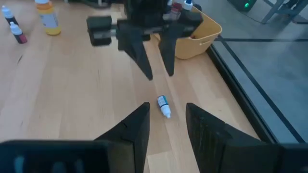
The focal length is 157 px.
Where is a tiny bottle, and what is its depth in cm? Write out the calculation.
Position in the image: (163, 105)
Endpoints: (159, 96), (168, 117)
Size in the image = √((168 − 159)² + (117 − 96)²) = 23 px
Physical size ≈ 4.9 cm
Distance from the camera = focal length × physical size ÷ size in the image = 157 × 4.9 ÷ 23 = 33.4 cm
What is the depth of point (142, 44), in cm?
24.0
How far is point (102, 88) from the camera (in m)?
0.331
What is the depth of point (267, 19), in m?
2.720
